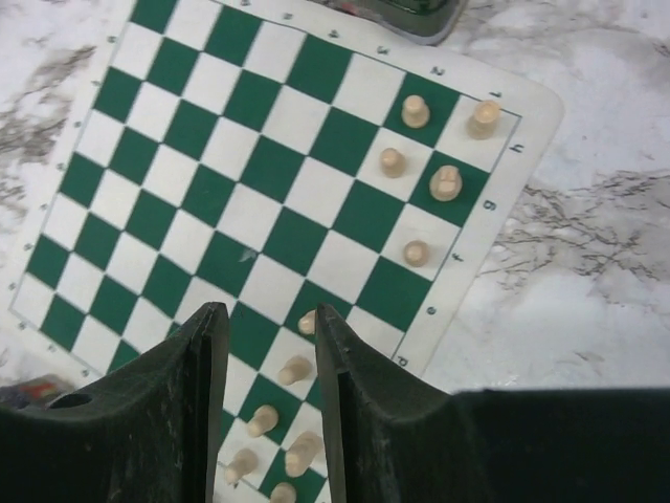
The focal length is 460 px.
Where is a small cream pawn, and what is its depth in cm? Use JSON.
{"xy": [263, 421], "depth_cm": 30.2}
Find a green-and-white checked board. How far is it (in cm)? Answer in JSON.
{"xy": [223, 199], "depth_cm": 32.6}
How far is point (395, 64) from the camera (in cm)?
29.1
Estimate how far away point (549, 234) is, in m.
0.265
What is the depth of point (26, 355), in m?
0.381
